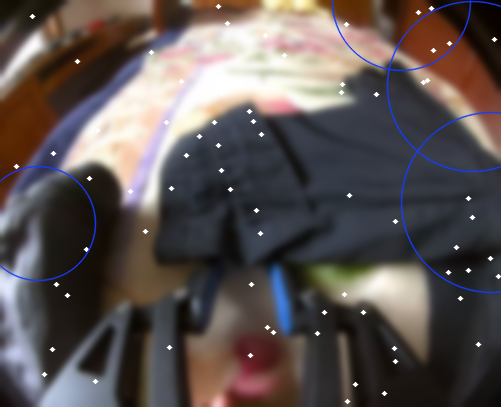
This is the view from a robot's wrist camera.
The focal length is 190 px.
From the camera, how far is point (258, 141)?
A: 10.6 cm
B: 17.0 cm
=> A
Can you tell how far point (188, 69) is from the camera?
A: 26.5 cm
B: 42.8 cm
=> A
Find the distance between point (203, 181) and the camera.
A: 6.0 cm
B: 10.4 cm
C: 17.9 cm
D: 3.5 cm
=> B
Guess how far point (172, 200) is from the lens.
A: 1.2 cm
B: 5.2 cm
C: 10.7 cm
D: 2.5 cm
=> C
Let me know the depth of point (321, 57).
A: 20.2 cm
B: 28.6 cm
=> B
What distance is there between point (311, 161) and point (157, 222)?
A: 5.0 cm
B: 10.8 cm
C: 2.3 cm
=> B
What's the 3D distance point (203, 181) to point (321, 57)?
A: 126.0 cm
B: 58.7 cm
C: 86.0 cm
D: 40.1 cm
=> D
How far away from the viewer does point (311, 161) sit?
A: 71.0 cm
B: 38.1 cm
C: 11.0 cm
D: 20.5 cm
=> C
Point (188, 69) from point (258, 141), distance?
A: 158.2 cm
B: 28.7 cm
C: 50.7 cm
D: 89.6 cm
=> B
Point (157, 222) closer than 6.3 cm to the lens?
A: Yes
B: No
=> B
